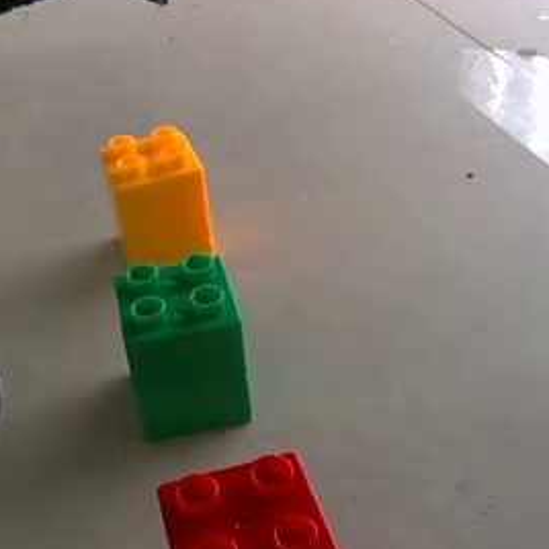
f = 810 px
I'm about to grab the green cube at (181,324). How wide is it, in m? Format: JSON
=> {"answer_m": 0.030}
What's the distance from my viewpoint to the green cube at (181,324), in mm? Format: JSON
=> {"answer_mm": 209}
